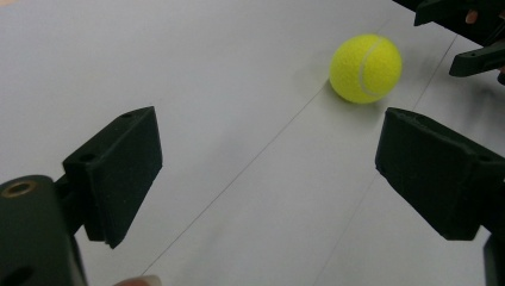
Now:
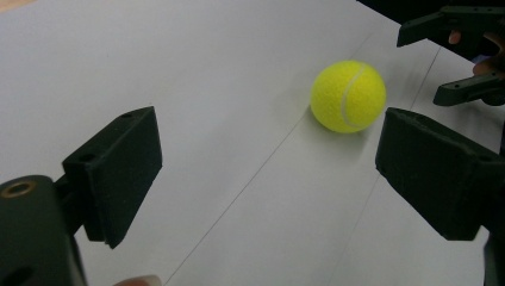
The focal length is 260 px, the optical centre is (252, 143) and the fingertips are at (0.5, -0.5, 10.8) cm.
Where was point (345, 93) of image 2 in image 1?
[362, 61]
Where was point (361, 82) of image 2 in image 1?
[378, 51]
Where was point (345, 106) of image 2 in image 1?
[363, 74]
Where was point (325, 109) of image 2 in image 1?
[343, 77]
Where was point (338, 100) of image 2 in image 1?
[356, 68]
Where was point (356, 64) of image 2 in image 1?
[374, 36]
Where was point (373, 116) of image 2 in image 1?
[389, 84]
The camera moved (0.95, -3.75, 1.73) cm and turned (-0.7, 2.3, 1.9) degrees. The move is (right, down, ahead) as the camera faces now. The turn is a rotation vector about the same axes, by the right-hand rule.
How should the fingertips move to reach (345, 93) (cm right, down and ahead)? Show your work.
Match in image 1: (362, 61)
Lens distortion: small
With the camera's turn undone = (362, 61) rotated by (0.7, -2.3, -1.9) degrees = (348, 55)
Shift in y = 55 − 93 = -38 px
Pixels from centre = 55 − 143 = -88 px
Depth = (focal length × move down − pixels from centre × move ahead) / shift = (260 × (-3.75) − (-88) × 1.73) / (-38) = (-975 − (-152.24)) / (-38) = -822.76 / (-38) = 21.7 cm
Right of the camera = (x − centre x) × depth / focal length = (345 − 252) × 21.7 / 260 = 7.8 cm
Down from the camera = (y − centre y) × depth / focal length = (93 − 143) × 21.7 / 260 = -4.2 cm
Offset = (right, down, depth) − fingertips = (7.8, -4.2, 21.7) − (0.5, -0.5, 10.8) = (7.3, -3.7, 10.9) cm
Between the fingers? no
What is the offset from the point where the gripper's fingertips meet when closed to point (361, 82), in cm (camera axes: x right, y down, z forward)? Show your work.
Match in image 1: (378, 51)
Lens distortion: small
With the camera's turn undone = (378, 51) rotated by (0.7, -2.3, -1.9) degrees = (363, 45)
Shift in y = 45 − 82 = -37 px
Pixels from centre = 45 − 143 = -98 px
Depth = (focal length × move down − pixels from centre × move ahead) / shift = (260 × (-3.75) − (-98) × 1.73) / (-37) = (-975 − (-169.54)) / (-37) = -805.46 / (-37) = 21.8 cm
Right of the camera = (x − centre x) × depth / focal length = (361 − 252) × 21.8 / 260 = 9.1 cm
Down from the camera = (y − centre y) × depth / focal length = (82 − 143) × 21.8 / 260 = -5.1 cm
Offset = (right, down, depth) − fingertips = (9.1, -5.1, 21.8) − (0.5, -0.5, 10.8) = (8.6, -4.6, 11.0) cm
Between the fingers? no
